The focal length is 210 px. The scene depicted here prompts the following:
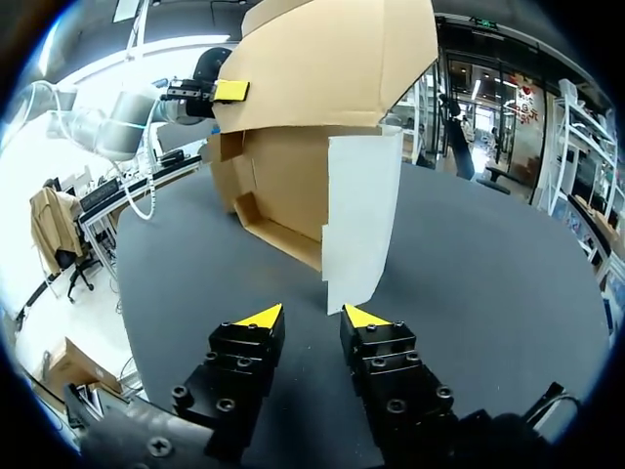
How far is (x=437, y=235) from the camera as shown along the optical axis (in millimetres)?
238

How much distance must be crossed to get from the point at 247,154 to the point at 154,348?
0.827 feet

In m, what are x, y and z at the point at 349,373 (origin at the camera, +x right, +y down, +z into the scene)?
(0.023, 0.095, 0.116)

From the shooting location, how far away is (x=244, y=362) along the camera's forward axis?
65 millimetres

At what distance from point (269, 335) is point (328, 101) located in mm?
136

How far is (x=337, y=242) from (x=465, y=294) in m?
0.147

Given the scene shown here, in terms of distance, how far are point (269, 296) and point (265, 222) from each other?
0.446 ft

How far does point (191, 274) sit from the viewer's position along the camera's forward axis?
206 millimetres

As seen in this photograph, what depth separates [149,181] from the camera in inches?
10.24

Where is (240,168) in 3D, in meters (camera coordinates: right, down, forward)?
(-0.106, -0.095, 0.272)

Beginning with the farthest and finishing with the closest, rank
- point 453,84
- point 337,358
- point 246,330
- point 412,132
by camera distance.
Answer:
point 453,84
point 412,132
point 337,358
point 246,330

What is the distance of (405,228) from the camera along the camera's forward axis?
0.847 feet

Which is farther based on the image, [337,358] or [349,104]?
[337,358]

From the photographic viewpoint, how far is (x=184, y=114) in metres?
0.238

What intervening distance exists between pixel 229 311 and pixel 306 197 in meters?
0.139

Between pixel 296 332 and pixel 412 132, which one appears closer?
pixel 296 332

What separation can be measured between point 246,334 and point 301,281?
0.118 metres

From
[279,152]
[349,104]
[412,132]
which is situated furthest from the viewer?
[412,132]

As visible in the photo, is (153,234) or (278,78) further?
(153,234)

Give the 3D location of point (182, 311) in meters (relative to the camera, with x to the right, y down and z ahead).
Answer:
(-0.130, 0.075, 0.161)

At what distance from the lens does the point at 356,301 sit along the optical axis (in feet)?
0.531

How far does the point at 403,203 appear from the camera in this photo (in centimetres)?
31.9

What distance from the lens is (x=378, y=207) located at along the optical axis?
12.5 centimetres
